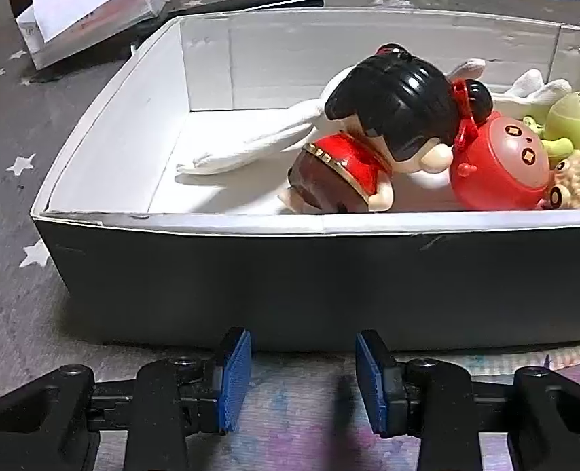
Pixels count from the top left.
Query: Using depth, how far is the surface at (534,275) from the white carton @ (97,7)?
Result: About 38.2cm
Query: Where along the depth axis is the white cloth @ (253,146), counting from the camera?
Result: About 22.8cm
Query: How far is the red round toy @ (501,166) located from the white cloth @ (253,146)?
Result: About 11.1cm
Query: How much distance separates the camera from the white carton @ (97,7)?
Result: About 36.9cm
